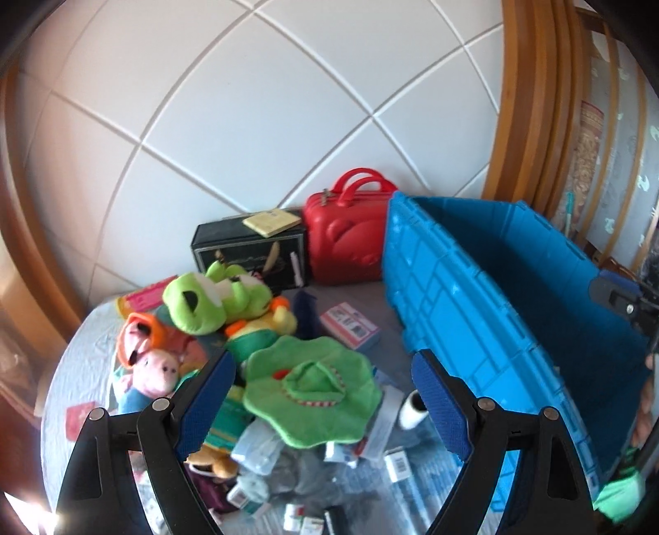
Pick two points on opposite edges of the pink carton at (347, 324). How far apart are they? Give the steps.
True size ≈ 12.7 cm
Endpoints: (327, 309), (373, 344)
Size in the image = √((373 − 327)² + (344 − 309)²) = 58 px
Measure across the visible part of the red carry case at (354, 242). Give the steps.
True size ≈ 29.2 cm
Endpoints: (347, 171), (359, 283)
Size in the image = √((359 − 347)² + (283 − 171)²) = 113 px
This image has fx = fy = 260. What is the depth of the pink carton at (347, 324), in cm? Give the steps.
Distance from the camera = focal length × true size ÷ size in the image = 260 × 12.7 ÷ 58 = 56.9 cm
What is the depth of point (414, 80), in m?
0.50
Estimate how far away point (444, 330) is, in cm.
33.1
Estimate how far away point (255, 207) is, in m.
0.64
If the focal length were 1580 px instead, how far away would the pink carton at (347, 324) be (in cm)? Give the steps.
Distance from the camera = focal length × true size ÷ size in the image = 1580 × 12.7 ÷ 58 = 346.0 cm
